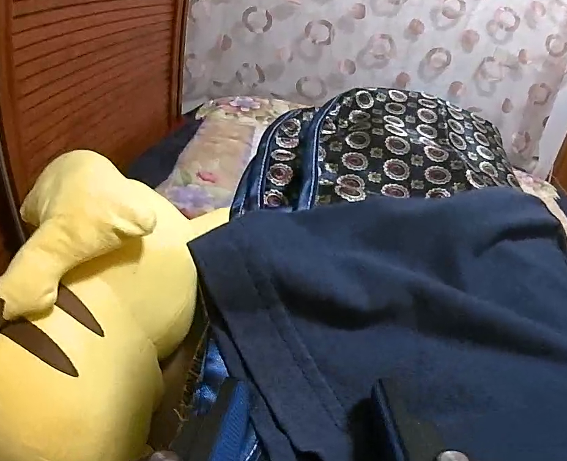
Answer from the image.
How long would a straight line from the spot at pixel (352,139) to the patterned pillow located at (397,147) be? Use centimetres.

~2.6 centimetres.

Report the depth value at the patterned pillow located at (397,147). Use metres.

~0.211 metres.

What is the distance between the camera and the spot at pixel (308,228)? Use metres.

~0.152 metres.

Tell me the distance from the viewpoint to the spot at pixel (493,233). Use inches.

~6.0 inches.

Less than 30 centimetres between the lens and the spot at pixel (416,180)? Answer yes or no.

Yes.

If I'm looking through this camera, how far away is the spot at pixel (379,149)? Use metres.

~0.209 metres.

